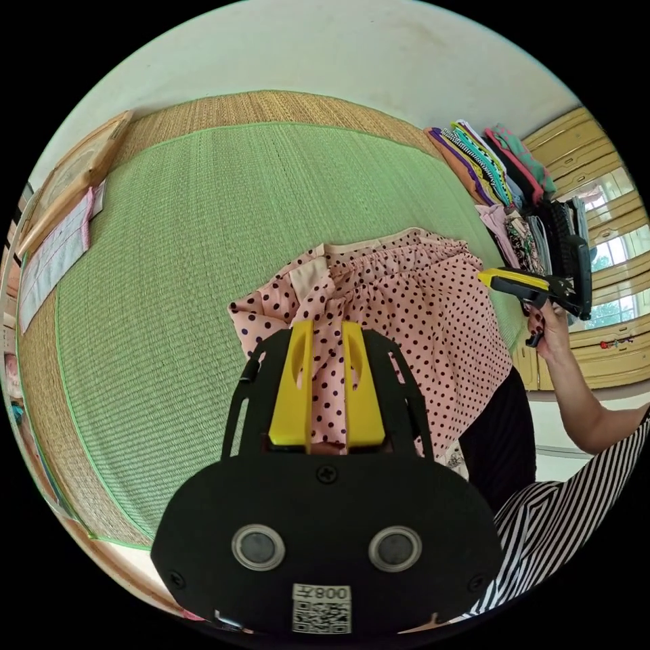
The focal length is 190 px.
[INFO] depth to the surface at (459, 193): 48.1 centimeters
[INFO] depth to the surface at (235, 341): 20.9 centimeters
[INFO] depth to the surface at (391, 245): 30.0 centimeters
[INFO] depth to the surface at (316, 179): 27.4 centimeters
[INFO] depth to the surface at (338, 293): 24.3 centimeters
[INFO] depth to the surface at (211, 187): 21.0 centimeters
[INFO] the surface at (315, 252) depth: 24.5 centimeters
